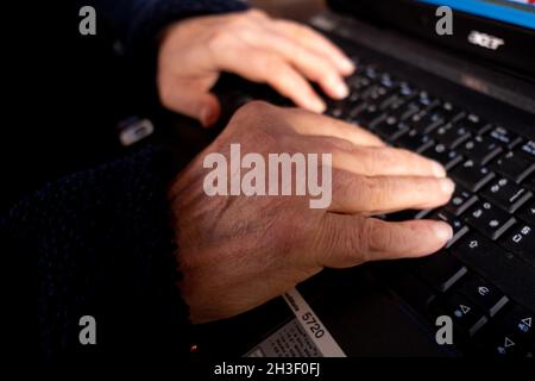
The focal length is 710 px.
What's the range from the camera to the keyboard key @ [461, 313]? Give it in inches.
About 9.1 in.
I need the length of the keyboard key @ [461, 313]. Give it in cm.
Around 1.7 cm, longest side.
